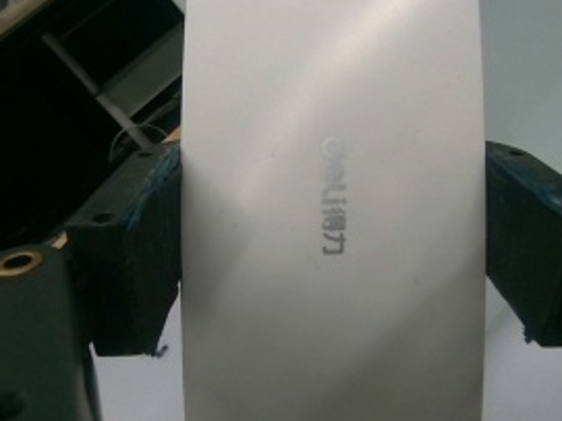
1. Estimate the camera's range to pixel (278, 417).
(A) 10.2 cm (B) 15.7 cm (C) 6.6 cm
A
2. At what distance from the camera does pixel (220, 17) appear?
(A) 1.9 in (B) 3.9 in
B
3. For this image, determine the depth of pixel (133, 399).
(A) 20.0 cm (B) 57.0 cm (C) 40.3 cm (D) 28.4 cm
D
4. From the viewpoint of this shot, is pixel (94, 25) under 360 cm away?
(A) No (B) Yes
B
